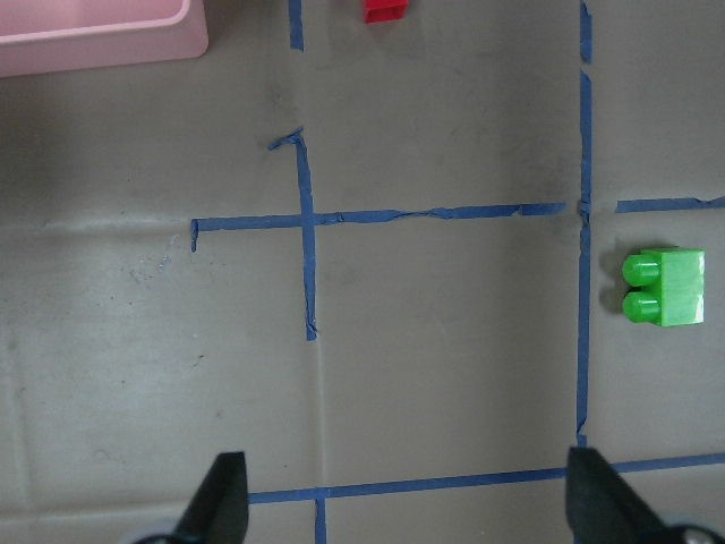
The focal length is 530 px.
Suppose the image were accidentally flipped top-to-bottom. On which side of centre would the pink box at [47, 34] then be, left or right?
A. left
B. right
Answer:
A
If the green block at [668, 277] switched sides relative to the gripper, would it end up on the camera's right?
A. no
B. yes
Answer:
A
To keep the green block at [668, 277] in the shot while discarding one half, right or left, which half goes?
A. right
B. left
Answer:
B
